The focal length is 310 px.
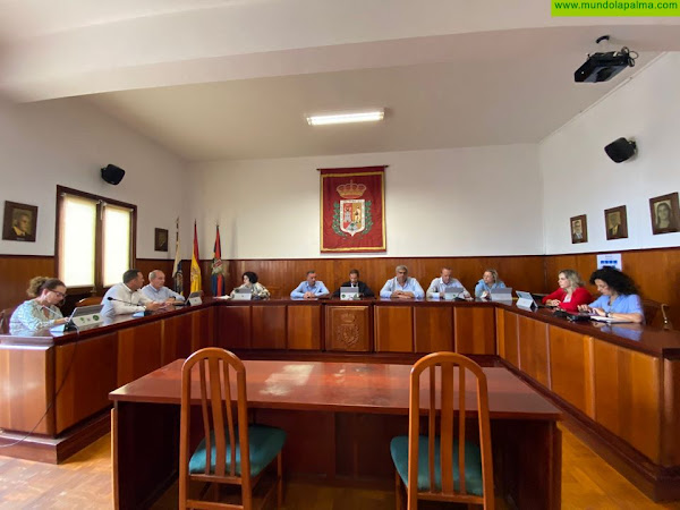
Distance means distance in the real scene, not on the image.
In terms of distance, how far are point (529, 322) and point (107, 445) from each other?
3.66 m

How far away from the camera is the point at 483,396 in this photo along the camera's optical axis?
1.09m

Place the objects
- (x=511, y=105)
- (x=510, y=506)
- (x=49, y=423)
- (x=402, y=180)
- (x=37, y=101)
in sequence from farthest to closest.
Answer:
1. (x=402, y=180)
2. (x=511, y=105)
3. (x=37, y=101)
4. (x=49, y=423)
5. (x=510, y=506)

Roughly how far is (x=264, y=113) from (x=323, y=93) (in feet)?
3.00

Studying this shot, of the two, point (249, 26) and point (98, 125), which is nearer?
point (249, 26)

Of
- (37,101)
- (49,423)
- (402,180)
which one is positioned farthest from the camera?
(402,180)

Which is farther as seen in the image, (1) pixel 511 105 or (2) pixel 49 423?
(1) pixel 511 105

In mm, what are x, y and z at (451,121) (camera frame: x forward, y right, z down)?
(4328, 1560, -1860)

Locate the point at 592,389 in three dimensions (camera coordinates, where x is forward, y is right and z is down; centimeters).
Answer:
(214, 174, 93)

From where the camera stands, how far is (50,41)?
2543 mm

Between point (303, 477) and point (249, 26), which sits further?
point (249, 26)

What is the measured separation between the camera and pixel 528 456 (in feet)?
4.62

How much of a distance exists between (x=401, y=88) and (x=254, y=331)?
347 centimetres

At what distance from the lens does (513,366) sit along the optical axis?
3.38 metres

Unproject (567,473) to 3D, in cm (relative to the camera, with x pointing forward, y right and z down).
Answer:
(193, 141, 136)

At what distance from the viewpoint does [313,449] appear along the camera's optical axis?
1.82 metres

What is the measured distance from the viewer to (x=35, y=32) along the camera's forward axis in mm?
2527

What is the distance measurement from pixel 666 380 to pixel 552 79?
3.05 m

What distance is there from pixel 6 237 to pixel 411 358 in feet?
14.5

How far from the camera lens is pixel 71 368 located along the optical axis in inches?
84.0

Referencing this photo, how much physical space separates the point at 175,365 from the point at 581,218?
5.03 meters

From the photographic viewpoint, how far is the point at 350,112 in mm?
3955

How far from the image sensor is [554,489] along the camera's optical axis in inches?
48.4
